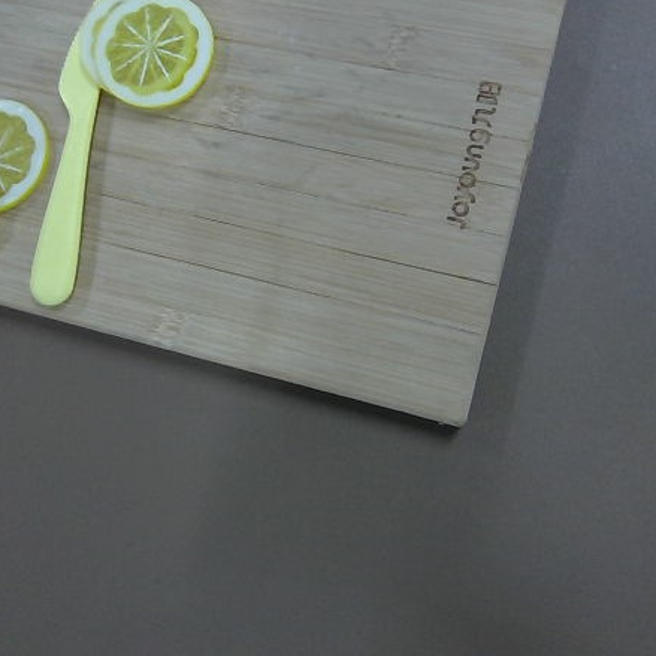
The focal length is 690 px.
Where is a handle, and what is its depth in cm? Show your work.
Location: (59, 244)
Edges: (48, 306), (80, 112)
Span in the image = √((80 − 48)² + (306 − 112)²) = 197 px
True span ≈ 9.7 cm
Distance = focal length × true span ÷ span in the image = 690 × 9.7 ÷ 197 = 34.0 cm
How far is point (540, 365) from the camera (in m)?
0.311
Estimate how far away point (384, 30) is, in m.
0.329
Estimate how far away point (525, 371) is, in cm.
31.1
